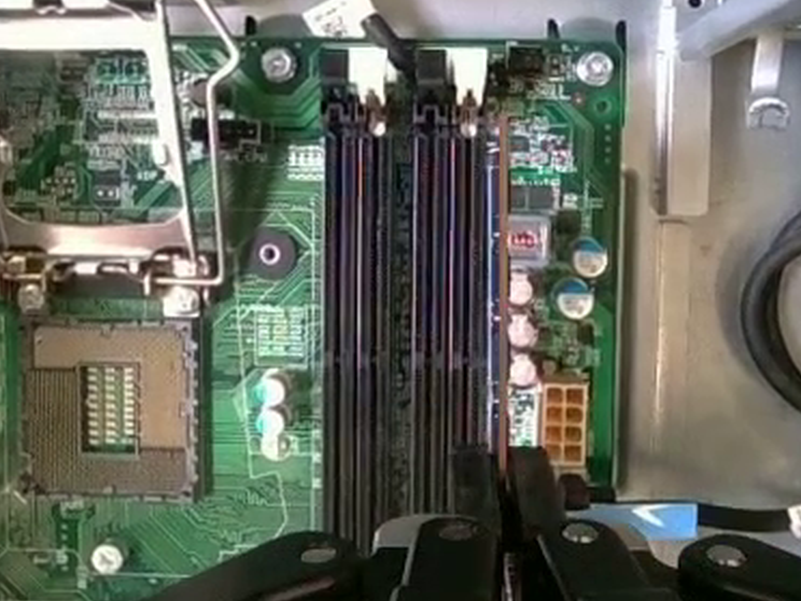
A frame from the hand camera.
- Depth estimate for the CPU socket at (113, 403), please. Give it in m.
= 0.197
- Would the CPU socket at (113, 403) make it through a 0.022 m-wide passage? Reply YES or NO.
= NO
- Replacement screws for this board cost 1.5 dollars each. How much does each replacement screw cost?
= 1.5 dollars
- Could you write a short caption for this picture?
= A robot gripper reaches over a green circuit board inside a metal case.
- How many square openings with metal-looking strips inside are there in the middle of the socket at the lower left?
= Just one
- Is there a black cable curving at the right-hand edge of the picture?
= Yes, there is
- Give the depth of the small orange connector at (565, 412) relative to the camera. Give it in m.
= 0.186
